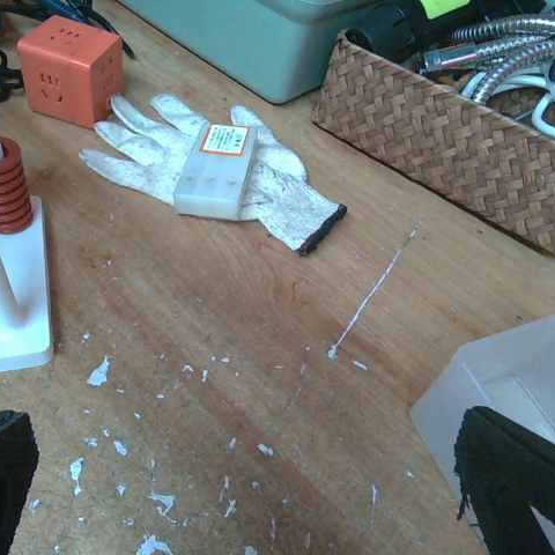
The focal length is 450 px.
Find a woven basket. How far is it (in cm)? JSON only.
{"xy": [520, 179], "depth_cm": 35.2}
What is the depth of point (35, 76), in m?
0.35
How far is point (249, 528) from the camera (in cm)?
21.7
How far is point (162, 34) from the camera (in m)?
0.50
